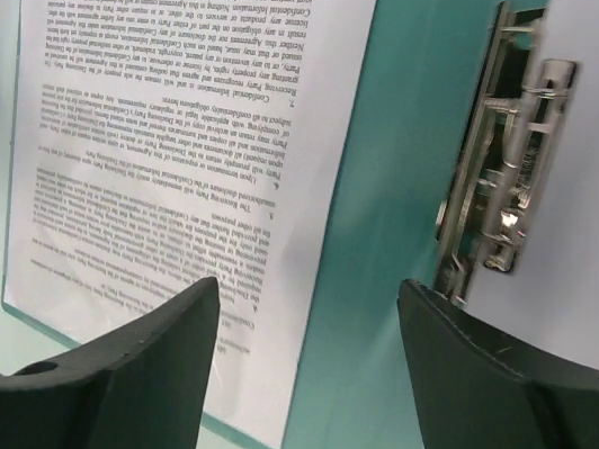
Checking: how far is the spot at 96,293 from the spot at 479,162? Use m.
roughly 0.209 m
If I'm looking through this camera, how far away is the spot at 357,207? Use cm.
roughly 17.2 cm
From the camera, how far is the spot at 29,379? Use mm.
roughly 65 mm
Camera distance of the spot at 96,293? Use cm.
roughly 24.6 cm
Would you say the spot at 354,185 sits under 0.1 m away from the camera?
no
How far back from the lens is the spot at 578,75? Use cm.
roughly 13.6 cm
